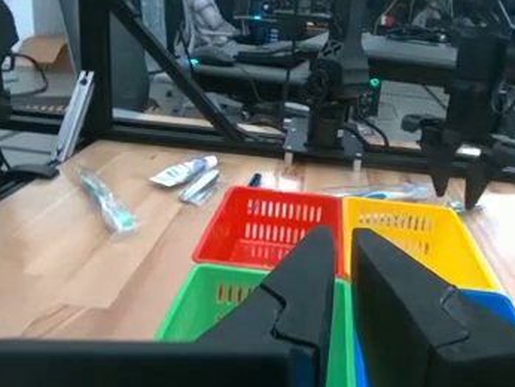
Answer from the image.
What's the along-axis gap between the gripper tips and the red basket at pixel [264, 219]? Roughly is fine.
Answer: 34 centimetres
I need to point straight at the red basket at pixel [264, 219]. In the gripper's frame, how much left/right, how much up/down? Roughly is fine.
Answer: left 5 centimetres / down 17 centimetres
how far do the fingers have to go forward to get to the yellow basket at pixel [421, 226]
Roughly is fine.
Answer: 34 centimetres
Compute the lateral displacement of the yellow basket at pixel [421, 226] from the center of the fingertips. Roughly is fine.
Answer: right 11 centimetres
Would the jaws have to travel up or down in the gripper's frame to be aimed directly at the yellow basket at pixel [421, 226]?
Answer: down
